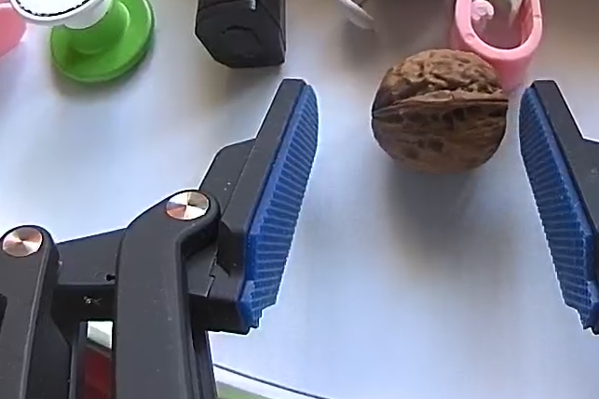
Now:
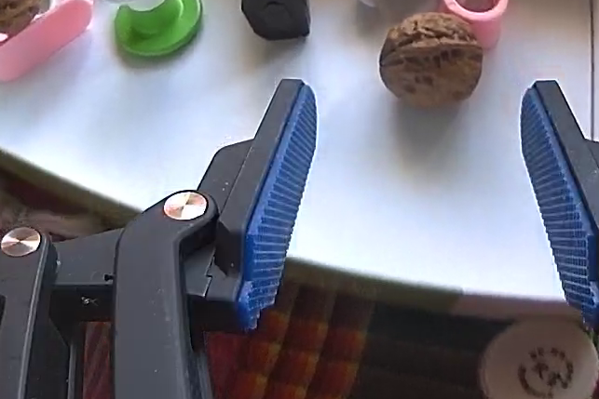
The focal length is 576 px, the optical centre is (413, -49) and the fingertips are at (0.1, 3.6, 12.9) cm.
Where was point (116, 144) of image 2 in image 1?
[48, 192]
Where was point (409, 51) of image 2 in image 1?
[411, 106]
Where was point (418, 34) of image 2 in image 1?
[425, 83]
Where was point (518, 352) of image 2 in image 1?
out of view
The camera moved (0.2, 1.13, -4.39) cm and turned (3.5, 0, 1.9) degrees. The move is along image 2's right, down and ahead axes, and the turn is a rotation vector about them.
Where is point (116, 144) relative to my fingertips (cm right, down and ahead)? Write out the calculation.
Same point in image 1: (48, 192)
Lens distortion: too large to triangulate
Estimated depth ≈ 15.4 cm
Right of the camera ≈ -9.2 cm
Down from the camera ≈ 6.0 cm
From the fingertips = (right, down, depth) − fingertips = (-9.2, 6.0, 15.4) − (0.1, 3.6, 12.9) = (-9.3, 2.4, 2.5) cm
Between the fingers? no
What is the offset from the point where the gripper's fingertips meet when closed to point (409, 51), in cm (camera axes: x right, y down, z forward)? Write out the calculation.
Same point in image 1: (411, 106)
Lens distortion: small
Without the rotation = (411, 106) rotated by (-3.5, 0, -1.9) degrees = (417, 144)
Shift in y = 144 − 51 = 93 px
Pixels from centre = 144 − (-49) = 193 px
Depth = (focal length × move down − pixels from centre × move ahead) / shift = (576 × 1.13 − 193 × (-4.39)) / 93 = (650.88 − (-847.27)) / 93 = 1498.15 / 93 = 16.1 cm
Right of the camera = (x − centre x) × depth / focal length = (409 − 413) × 16.1 / 576 = -0.1 cm
Down from the camera = (y − centre y) × depth / focal length = (51 − (-49)) × 16.1 / 576 = 2.8 cm
From the fingertips = (right, down, depth) − fingertips = (-0.1, 2.8, 16.1) − (0.1, 3.6, 12.9) = (-0.2, -0.8, 3.2) cm
Between the fingers? no
